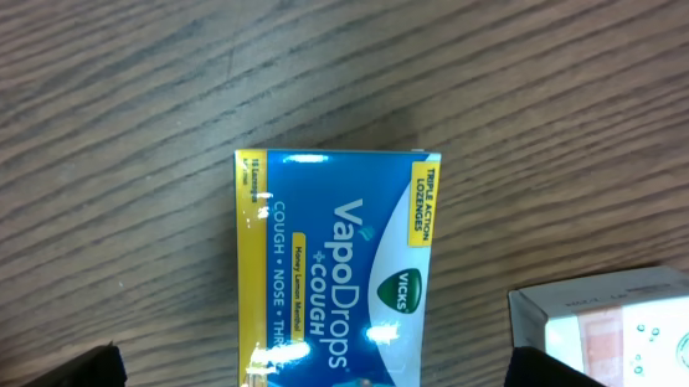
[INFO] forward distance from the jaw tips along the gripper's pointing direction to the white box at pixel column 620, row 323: 6.3 centimetres
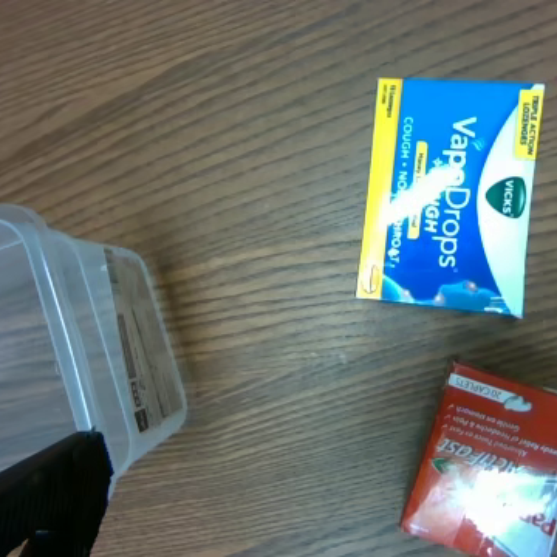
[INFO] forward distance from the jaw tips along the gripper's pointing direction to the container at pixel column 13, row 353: 18.9 centimetres
